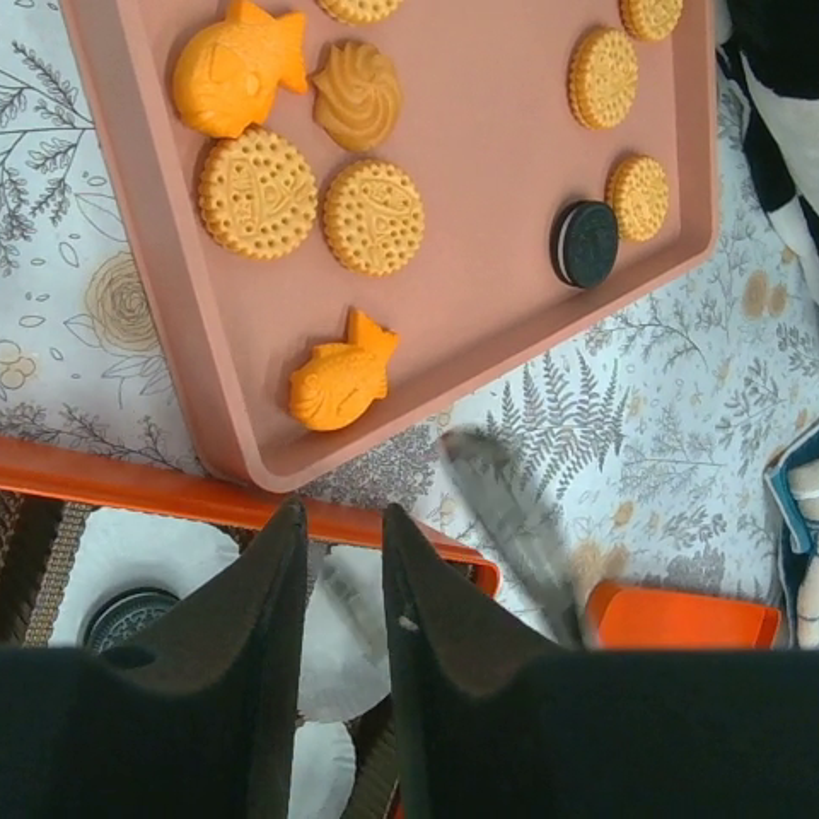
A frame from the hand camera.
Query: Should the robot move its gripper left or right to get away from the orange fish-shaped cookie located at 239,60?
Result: Right.
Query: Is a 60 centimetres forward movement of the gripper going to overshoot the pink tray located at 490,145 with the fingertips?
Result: Yes.
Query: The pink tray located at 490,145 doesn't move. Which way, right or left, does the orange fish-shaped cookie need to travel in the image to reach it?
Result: Right.
